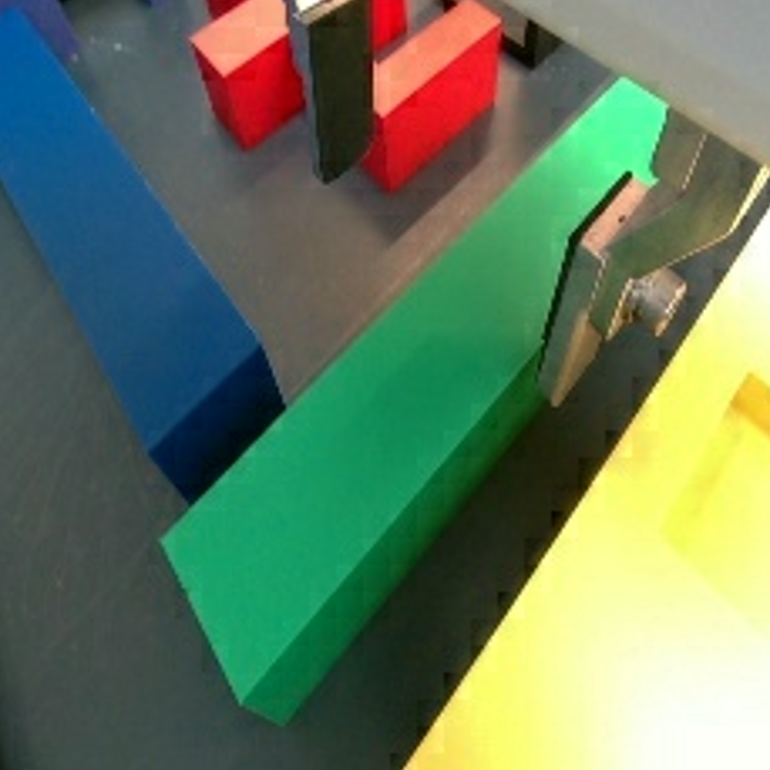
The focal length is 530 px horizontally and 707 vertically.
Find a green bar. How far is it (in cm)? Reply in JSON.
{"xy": [294, 553], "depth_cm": 12.4}
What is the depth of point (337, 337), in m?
0.193
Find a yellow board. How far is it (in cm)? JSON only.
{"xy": [687, 620], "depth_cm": 9.7}
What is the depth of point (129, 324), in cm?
15.4
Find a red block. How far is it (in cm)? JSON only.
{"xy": [442, 79], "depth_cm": 21.2}
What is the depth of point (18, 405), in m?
0.188
